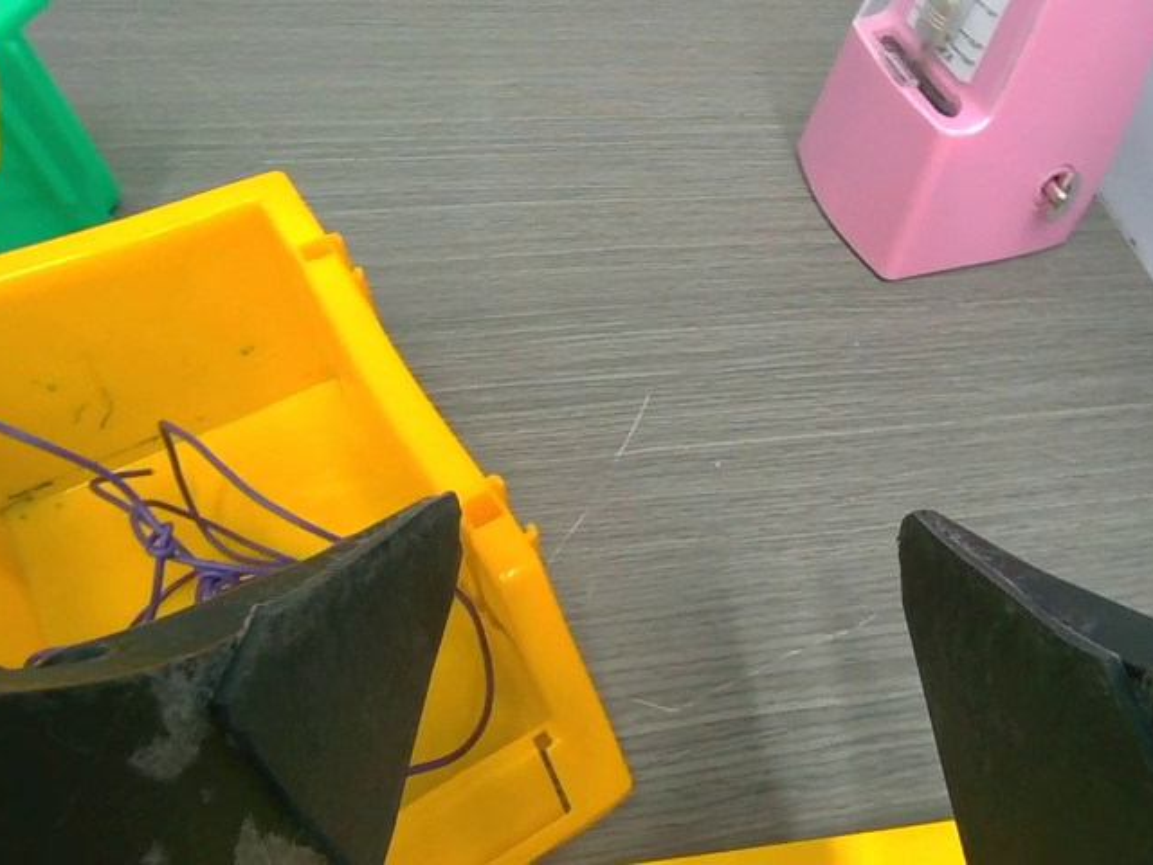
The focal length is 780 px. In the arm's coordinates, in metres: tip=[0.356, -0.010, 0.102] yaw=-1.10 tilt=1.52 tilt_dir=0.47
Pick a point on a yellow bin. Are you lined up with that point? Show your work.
Yellow bin: pixel (184, 316)
Spot straight below the gripper: (652, 681)
Gap right in the image ≈ -0.134 m
Gap up in the image ≈ 0.076 m
Image right, in the arm's axes = (cos(yaw), sin(yaw)) = (cos(-1.10), sin(-1.10)) = (0.454, -0.891)
Image up, in the arm's axes = (-sin(yaw), cos(yaw)) = (0.891, 0.454)
Move = gap right × image right + gap up × image up = -0.134 × (0.454, -0.891) + 0.076 × (0.891, 0.454) = (0.007, 0.154) m
Target = tip + move = (0.356, -0.010) + (0.007, 0.154) = (0.363, 0.144) m
Length of the move = √(0.007² + 0.154²) = 0.154 m
Lined up (within 0.02 m)? 0.154 ≥ 0.02, so no
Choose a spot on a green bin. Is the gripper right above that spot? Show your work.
Green bin: pixel (53, 197)
Spot straight below the gripper: (652, 681)
Gap right in the image ≈ -0.211 m
Gap up in the image ≈ 0.144 m
Image right, in the arm's axes = (cos(yaw), sin(yaw)) = (cos(-1.10), sin(-1.10)) = (0.454, -0.891)
Image up, in the arm's axes = (-sin(yaw), cos(yaw)) = (0.891, 0.454)
Move = gap right × image right + gap up × image up = -0.211 × (0.454, -0.891) + 0.144 × (0.891, 0.454) = (0.033, 0.253) m
Target = tip + move = (0.356, -0.010) + (0.033, 0.253) = (0.389, 0.243) m
Length of the move = √(0.033² + 0.253²) = 0.255 m
Lined up (within 0.02 m)? 0.255 ≥ 0.02, so no
